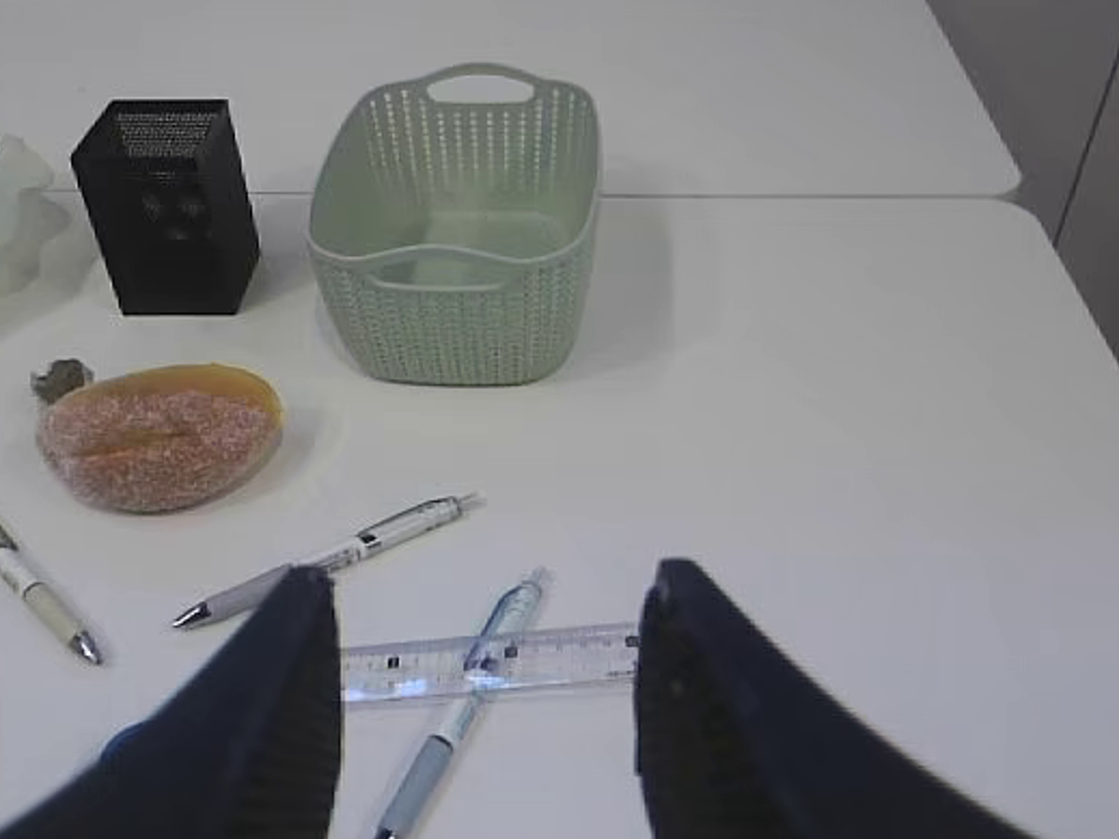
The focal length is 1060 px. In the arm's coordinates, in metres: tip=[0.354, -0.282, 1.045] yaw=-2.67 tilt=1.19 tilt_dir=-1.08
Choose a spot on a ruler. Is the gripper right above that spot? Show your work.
Ruler: at (488, 663)
Going straight down, the gripper lands: below the picture
Error right in the picture ≈ -0.006 m
Error up in the picture ≈ 0.151 m
Picture right, in the arm's axes = (cos(yaw), sin(yaw)) = (cos(-2.67), sin(-2.67)) = (-0.891, -0.454)
Picture up, in the arm's axes = (-sin(yaw), cos(yaw)) = (0.454, -0.891)
Move = error right × picture right + error up × picture up = -0.006 × (-0.891, -0.454) + 0.151 × (0.454, -0.891) = (0.074, -0.132) m
Target = tip + move = (0.354, -0.282) + (0.074, -0.132) = (0.428, -0.414) m
Length of the move = √(0.074² + (-0.132)²) = 0.151 m
Lined up (within 0.02 m)? 0.151 ≥ 0.02, so no
